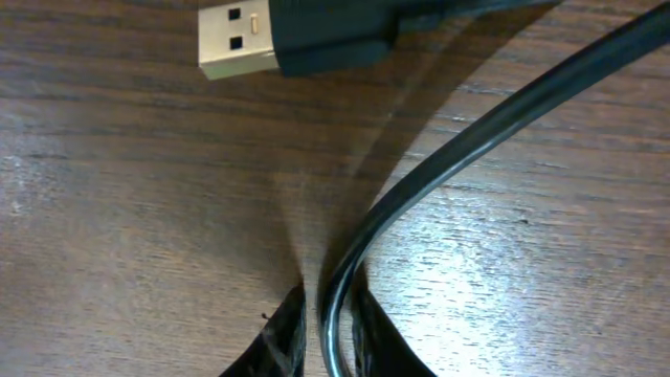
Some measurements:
How far back from the lens is the point at (343, 257)? (in m)
Answer: The camera is 0.086 m from the point at (343, 257).
How far back from the lens is the point at (30, 316)? (in m)
Answer: The camera is 0.107 m from the point at (30, 316).
How far back from the lens is the point at (651, 67)? (in m)
Answer: The camera is 0.063 m from the point at (651, 67).
How far back from the lens is the point at (395, 301)? (in m)
Answer: The camera is 0.094 m from the point at (395, 301).
How far back from the lens is the point at (500, 165)? (in m)
Answer: The camera is 0.074 m from the point at (500, 165).
